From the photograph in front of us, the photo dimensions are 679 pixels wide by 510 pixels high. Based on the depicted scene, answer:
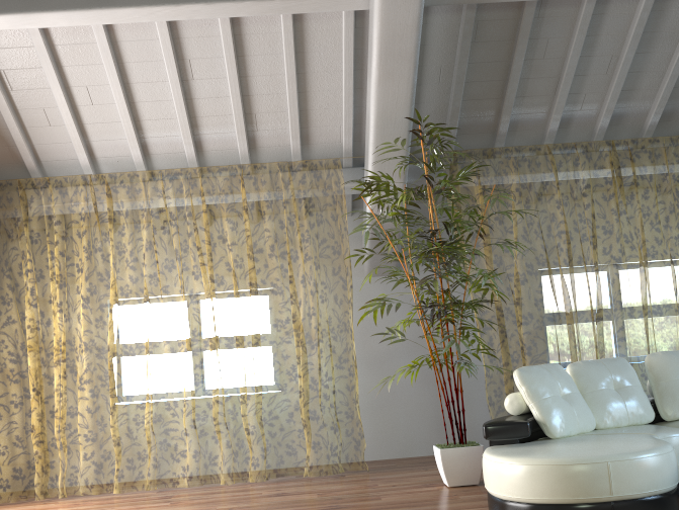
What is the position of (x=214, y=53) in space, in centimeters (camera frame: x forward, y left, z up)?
(654, 90, 145)

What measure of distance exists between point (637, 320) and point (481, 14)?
659 cm

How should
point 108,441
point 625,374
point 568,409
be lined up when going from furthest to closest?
point 108,441, point 625,374, point 568,409

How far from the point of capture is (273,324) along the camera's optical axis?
14.4m

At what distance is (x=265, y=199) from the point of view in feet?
47.2

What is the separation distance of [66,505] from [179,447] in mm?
8004

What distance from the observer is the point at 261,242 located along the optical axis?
48.1 ft

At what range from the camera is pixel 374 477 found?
22.4 feet

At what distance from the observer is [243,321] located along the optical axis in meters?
14.5

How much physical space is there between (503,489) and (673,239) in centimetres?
909

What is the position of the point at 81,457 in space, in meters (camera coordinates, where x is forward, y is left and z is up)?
(13.50, 3.88, -3.06)

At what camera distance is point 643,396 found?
17.4ft

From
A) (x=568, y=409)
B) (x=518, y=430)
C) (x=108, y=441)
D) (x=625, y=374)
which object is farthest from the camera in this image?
(x=108, y=441)

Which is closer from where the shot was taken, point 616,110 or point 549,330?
point 616,110

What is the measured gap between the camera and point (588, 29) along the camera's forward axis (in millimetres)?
6643

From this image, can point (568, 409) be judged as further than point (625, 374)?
No

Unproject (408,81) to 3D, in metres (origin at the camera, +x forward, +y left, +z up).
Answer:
(6.12, -0.47, 1.18)

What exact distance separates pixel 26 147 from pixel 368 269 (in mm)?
3042

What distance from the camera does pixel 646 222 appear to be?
12561 millimetres

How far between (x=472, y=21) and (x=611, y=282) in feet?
23.3

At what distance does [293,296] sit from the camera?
20.4 metres

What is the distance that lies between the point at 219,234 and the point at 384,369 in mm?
7444
